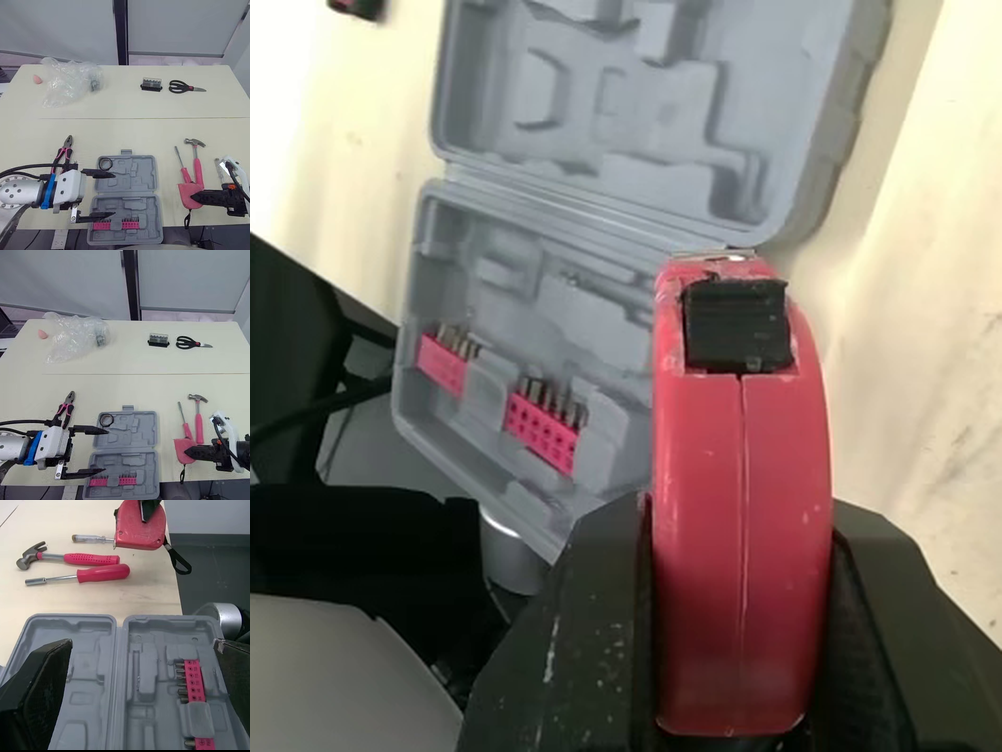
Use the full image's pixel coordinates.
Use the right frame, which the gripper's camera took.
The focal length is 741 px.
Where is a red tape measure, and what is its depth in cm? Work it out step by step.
Location: (740, 513)
Edge pixels: (651, 497), (830, 497)
Apparent span = 830 − 651 = 179 px
True span ≈ 1.8 cm
Depth = focal length × true span ÷ apparent span = 741 × 1.8 ÷ 179 = 7.5 cm
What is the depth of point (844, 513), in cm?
8.2
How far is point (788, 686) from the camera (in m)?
0.074
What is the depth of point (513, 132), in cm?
28.9
